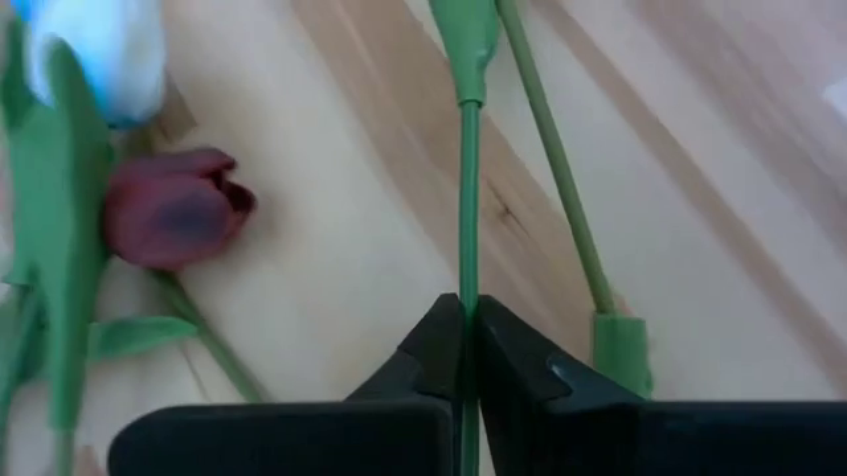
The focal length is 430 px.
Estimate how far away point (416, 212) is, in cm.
14.3
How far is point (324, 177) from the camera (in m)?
0.15
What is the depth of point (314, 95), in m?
0.15
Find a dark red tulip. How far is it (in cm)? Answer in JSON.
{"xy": [178, 210], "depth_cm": 12.1}
